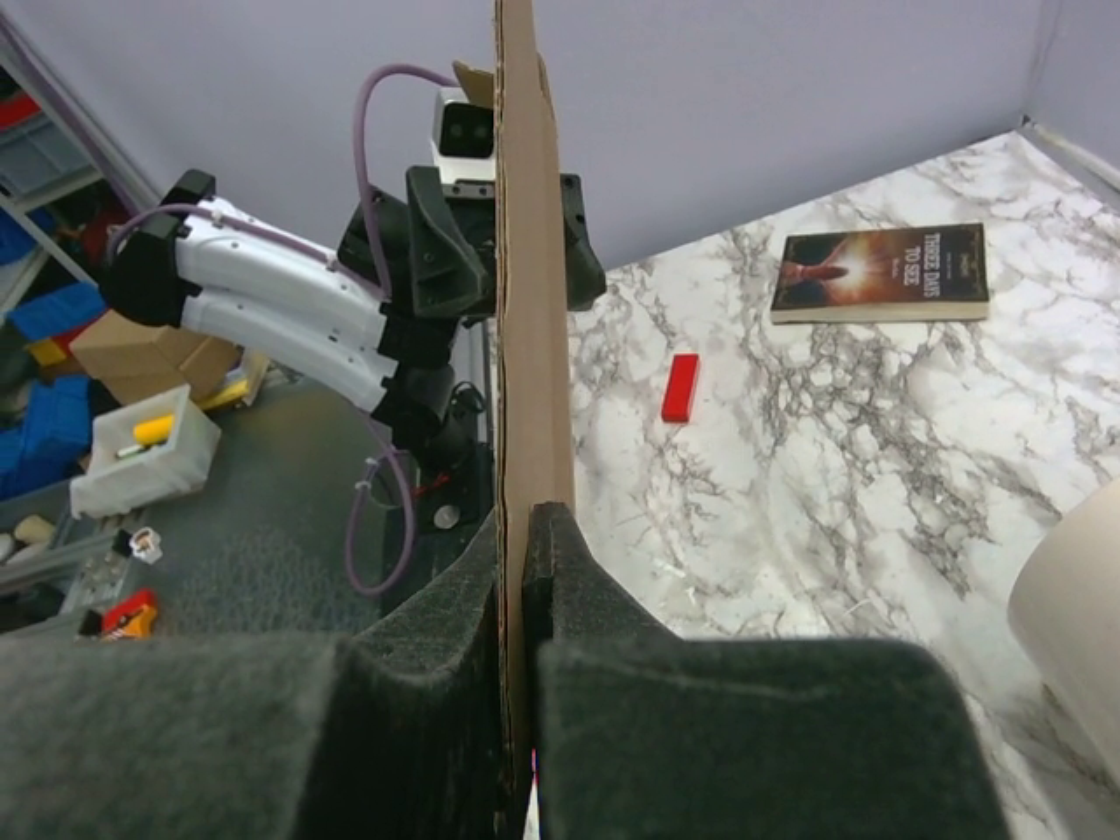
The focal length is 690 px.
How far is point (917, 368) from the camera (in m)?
0.667
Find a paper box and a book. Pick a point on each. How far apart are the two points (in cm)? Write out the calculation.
Paper box: at (137, 359), depth ≈ 91.2 cm
Book: at (903, 272), depth ≈ 73.5 cm
Gap across the image ≈ 93.8 cm
Depth gap = 91.2 − 73.5 = 17.7 cm
Distance = √(gap across the image² + depth gap²) = √(93.8² + 17.7²) = 95.5 cm
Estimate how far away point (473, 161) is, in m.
0.483
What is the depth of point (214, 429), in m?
0.966
